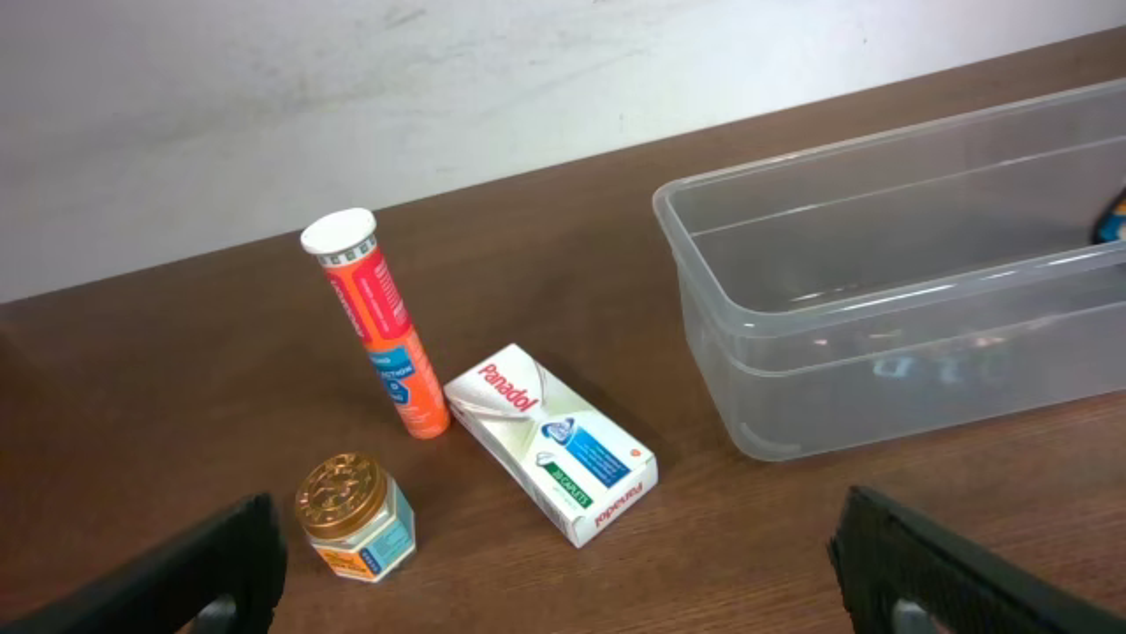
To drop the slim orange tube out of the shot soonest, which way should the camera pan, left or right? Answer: right
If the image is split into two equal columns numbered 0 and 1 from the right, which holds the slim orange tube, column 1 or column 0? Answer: column 1
